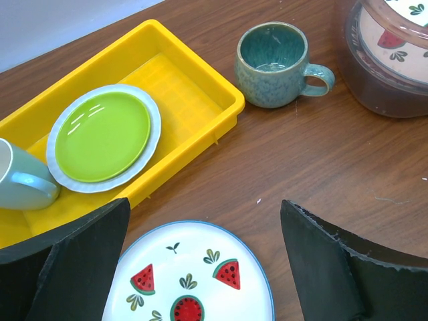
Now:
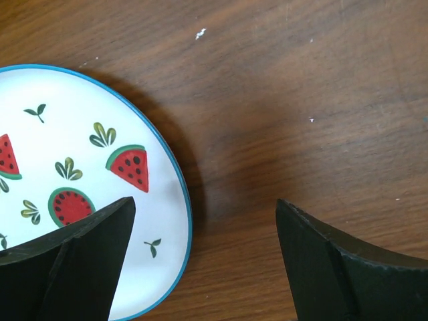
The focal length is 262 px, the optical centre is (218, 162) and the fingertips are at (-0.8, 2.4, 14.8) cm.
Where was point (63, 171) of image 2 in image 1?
[184, 283]
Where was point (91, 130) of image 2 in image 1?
[205, 254]
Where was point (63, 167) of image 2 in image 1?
[184, 281]
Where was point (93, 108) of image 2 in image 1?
[208, 241]
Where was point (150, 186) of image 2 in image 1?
[241, 284]
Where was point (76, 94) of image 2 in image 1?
[199, 234]
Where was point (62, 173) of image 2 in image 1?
[183, 285]
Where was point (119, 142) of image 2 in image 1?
[221, 258]
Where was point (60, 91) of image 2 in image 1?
[189, 234]
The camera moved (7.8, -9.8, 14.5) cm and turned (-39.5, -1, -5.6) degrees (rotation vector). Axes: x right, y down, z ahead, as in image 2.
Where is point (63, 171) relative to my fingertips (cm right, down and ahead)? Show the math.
Match in image 1: (184, 283)
Lens distortion: small
Without the rotation = (184, 283) rotated by (39.5, 1, 5.6) degrees = (189, 90)
Parallax in x = 189 − 63 = 126 px
Pixels from centre = 189 − 218 = -29 px
Depth = (focal length × move right − pixels from centre × move ahead) ÷ parallax = (262 × 7.8 − (-29) × 14.5) ÷ 126 = (2043.6 − (-420.5)) ÷ 126 = 2464.1 ÷ 126 = 19.6 cm
Right of the camera ≈ -11.8 cm
Down from the camera ≈ 0.7 cm
From the fingertips = (right, down, depth) − fingertips = (-11.8, 0.7, 19.6) − (-0.8, 2.4, 14.8) = (-11.0, -1.7, 4.8) cm
If I closed now, would that point be between the fingertips? no
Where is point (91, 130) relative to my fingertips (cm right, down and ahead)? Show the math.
Match in image 1: (205, 254)
Lens distortion: small
Without the rotation = (205, 254) rotated by (39.5, 1, 5.6) degrees = (210, 65)
Parallax in x = 210 − 91 = 119 px
Pixels from centre = 210 − 218 = -8 px
Depth = (focal length × move right − pixels from centre × move ahead) ÷ parallax = (262 × 7.8 − (-8) × 14.5) ÷ 119 = (2043.6 − (-116)) ÷ 119 = 2159.6 ÷ 119 = 18.1 cm
Right of the camera = (x − centre x) × depth ÷ focal length = (91 − 218) × 18.1 ÷ 262 = -8.8 cm
Down from the camera = (y − centre y) × depth ÷ focal length = (130 − 162) × 18.1 ÷ 262 = -2.2 cm
From the fingertips = (right, down, depth) − fingertips = (-8.8, -2.2, 18.1) − (-0.8, 2.4, 14.8) = (-8.0, -4.6, 3.3) cm
If I closed now, would that point be between the fingertips? no
